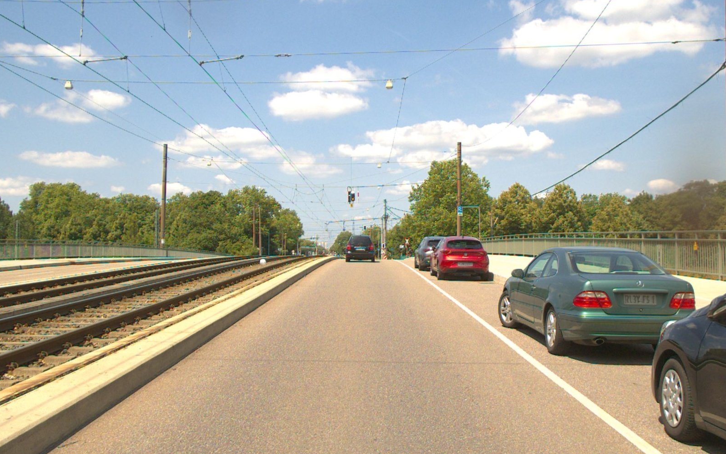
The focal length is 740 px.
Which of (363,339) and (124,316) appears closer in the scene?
(363,339)

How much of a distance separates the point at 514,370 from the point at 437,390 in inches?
58.2

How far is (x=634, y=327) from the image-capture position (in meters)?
8.73

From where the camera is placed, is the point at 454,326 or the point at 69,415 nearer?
the point at 69,415

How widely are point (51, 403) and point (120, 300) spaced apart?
9956mm

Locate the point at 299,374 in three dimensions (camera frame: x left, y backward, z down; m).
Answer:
(0.68, -7.93, 1.52)

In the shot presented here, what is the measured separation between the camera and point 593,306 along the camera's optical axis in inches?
348

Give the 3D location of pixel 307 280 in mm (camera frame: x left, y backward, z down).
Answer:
(1824, -24284, 1671)

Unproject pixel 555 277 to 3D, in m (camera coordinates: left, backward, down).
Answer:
(-2.62, -10.01, 0.66)

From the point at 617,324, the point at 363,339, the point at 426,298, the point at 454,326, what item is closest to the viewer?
the point at 617,324

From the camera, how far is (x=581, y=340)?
904cm

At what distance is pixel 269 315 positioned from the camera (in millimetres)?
13663

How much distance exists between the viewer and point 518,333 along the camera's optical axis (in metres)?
11.6

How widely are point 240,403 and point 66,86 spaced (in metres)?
29.3

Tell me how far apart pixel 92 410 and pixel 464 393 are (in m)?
3.37

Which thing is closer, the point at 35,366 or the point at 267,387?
the point at 267,387

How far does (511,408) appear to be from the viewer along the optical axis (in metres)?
6.62

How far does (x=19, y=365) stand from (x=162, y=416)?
2273 mm

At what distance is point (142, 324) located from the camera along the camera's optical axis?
36.8 feet

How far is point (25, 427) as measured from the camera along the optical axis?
4.98 meters

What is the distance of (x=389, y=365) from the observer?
8594mm

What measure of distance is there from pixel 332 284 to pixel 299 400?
15566mm

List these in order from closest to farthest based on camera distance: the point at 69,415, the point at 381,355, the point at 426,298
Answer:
the point at 69,415 → the point at 381,355 → the point at 426,298
